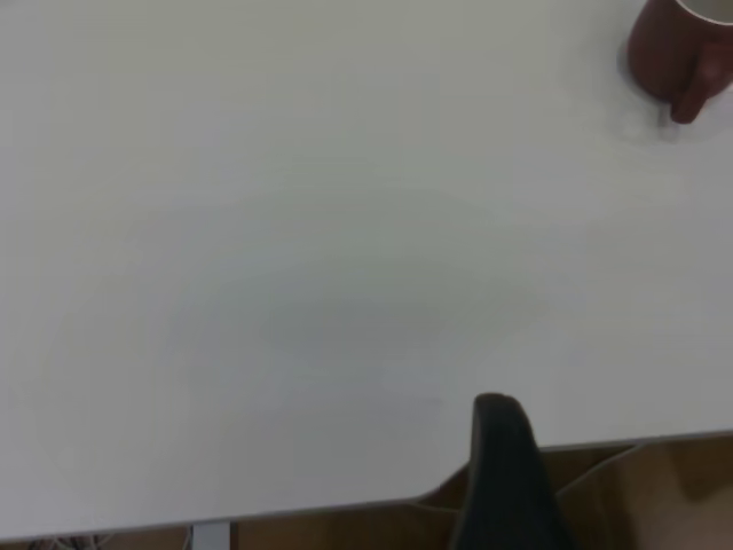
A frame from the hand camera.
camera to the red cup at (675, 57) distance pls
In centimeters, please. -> 54.2 cm
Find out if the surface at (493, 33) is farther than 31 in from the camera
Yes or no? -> no
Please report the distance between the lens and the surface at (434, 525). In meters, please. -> 1.087 m
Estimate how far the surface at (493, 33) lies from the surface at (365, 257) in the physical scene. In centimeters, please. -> 25.0 cm
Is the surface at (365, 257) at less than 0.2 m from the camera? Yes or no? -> no
